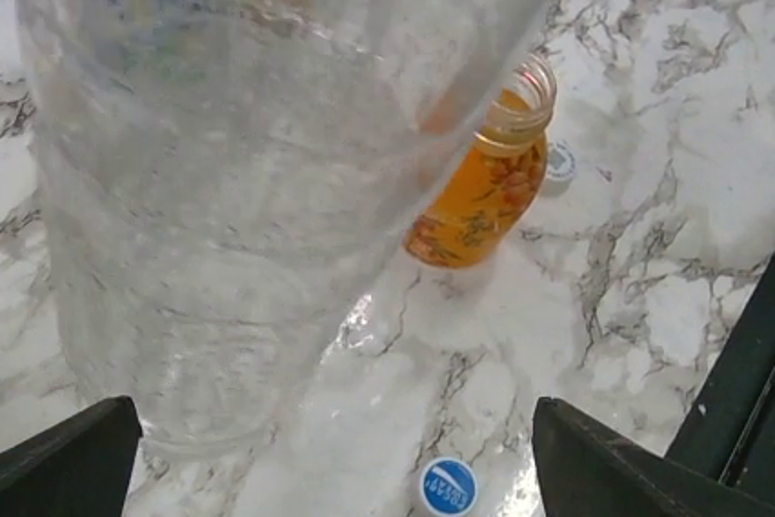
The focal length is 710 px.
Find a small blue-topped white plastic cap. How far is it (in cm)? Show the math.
Position in the image: (448, 485)
Opposite edges: (417, 489), (477, 489)
Size in pixels = 477 − 417 = 60 px
True size ≈ 2.8 cm
Depth = focal length × true size ÷ size in pixels = 710 × 2.8 ÷ 60 = 33.1 cm
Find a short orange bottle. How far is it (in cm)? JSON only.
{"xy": [495, 181], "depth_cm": 31.3}
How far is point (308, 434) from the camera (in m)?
0.34
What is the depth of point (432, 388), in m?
0.36
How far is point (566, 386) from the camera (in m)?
0.37
